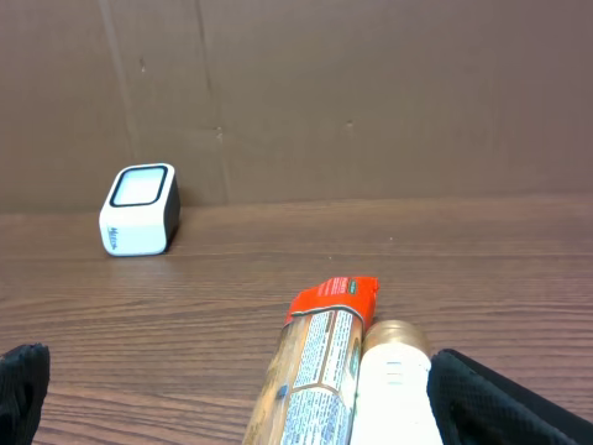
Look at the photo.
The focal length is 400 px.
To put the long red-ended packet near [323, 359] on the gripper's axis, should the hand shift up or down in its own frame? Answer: You'd move down.
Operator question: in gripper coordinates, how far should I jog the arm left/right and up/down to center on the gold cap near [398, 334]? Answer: You'd move 11.4 cm to the right and 12.2 cm down.
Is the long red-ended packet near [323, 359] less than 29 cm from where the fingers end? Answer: yes
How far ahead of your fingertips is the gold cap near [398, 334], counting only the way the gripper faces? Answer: 15.6 cm forward.
